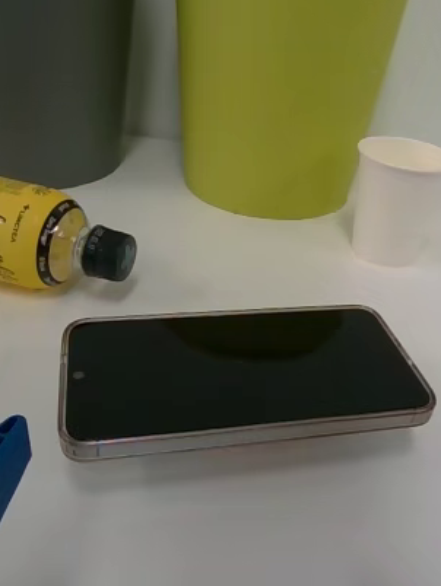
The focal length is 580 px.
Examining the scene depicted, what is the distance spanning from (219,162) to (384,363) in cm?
25.4

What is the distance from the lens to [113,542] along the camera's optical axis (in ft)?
0.753

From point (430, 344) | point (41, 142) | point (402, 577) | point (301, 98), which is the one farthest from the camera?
point (41, 142)

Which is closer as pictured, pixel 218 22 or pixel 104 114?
pixel 218 22

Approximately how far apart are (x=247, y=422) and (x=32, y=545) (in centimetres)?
9.5

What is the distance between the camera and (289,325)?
29.3cm

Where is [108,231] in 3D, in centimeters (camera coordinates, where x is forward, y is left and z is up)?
(34.4, 6.7, 3.8)

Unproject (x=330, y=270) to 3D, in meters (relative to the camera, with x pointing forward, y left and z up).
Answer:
(0.419, -0.081, 0.017)

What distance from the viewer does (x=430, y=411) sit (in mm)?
252

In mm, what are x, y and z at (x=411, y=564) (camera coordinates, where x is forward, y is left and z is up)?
(230, -76, -108)

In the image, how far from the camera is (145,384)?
24.9 centimetres

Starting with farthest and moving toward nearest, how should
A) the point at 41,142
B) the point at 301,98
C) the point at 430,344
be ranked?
the point at 41,142, the point at 301,98, the point at 430,344

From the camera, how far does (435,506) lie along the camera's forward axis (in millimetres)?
254

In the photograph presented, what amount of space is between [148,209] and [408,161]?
213 mm

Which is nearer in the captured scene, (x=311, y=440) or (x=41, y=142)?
(x=311, y=440)

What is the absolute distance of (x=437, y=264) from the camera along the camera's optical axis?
439 mm

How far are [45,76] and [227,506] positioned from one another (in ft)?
1.150

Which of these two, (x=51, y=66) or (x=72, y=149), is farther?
(x=72, y=149)

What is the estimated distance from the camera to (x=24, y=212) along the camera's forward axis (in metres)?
0.332

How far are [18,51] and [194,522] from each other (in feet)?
1.175

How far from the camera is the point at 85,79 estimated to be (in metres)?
0.459

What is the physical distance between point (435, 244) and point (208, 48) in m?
0.241

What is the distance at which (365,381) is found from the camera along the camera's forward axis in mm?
263
